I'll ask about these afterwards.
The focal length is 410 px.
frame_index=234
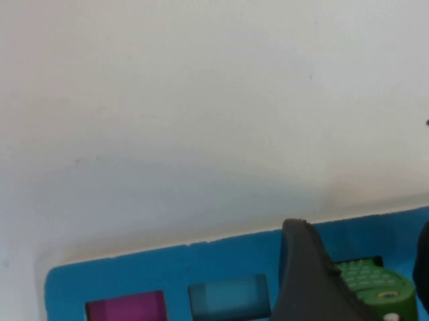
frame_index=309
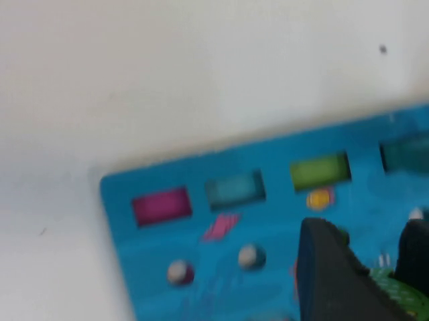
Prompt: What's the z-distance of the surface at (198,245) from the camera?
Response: 196 millimetres

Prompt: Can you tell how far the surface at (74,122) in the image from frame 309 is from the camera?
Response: 198 millimetres

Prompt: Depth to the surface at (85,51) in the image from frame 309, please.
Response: 195 millimetres

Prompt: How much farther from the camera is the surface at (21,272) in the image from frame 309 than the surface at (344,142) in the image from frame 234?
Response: 61 millimetres

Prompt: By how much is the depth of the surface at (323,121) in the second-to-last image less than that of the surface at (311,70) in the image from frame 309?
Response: 47 millimetres

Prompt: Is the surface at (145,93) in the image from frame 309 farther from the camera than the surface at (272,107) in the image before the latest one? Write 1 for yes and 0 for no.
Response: 1

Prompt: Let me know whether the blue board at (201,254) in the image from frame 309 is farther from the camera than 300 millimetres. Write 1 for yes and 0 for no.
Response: 0

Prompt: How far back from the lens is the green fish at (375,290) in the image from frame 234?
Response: 109 millimetres

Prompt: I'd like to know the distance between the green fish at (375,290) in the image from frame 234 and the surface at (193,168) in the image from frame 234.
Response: 70 millimetres

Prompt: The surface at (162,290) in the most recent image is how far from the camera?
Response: 198 millimetres

